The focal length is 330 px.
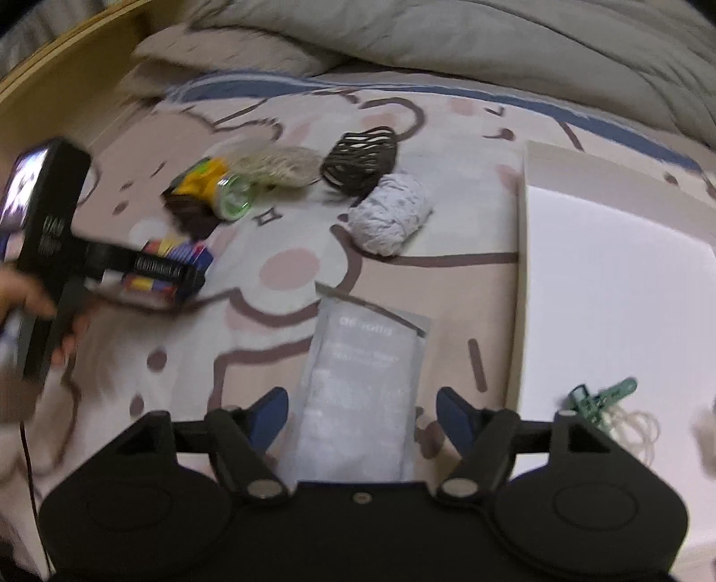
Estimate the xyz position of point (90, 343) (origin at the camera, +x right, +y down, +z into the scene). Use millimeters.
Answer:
(-275, 33, 248)

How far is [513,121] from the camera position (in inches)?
12.49

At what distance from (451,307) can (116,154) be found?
56.5 cm

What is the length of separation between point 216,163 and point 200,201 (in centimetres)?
4.6

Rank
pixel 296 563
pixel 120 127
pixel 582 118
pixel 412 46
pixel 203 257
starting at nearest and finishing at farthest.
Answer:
pixel 296 563 → pixel 203 257 → pixel 582 118 → pixel 412 46 → pixel 120 127

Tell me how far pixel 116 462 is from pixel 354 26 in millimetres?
633

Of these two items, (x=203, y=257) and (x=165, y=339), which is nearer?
(x=165, y=339)

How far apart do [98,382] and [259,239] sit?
20.4 cm

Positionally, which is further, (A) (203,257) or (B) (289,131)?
(B) (289,131)

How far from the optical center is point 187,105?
0.456 metres

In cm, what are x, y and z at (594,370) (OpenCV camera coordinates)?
(15.5, 4.1, 18.5)

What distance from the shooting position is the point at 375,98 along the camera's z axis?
0.372 metres

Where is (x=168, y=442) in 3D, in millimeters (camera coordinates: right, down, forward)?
(-49, 33, 68)

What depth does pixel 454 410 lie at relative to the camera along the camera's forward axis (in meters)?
0.109

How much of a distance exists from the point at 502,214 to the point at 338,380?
0.645ft

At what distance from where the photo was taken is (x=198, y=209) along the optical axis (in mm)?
295

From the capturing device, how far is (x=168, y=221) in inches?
12.90

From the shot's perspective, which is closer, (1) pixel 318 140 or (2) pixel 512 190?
(2) pixel 512 190

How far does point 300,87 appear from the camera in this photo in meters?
0.438

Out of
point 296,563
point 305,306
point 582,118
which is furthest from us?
point 582,118

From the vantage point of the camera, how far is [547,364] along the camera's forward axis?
19.5 cm

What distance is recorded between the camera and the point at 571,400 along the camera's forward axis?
16.6 cm

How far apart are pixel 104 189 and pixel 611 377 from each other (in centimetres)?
63.4
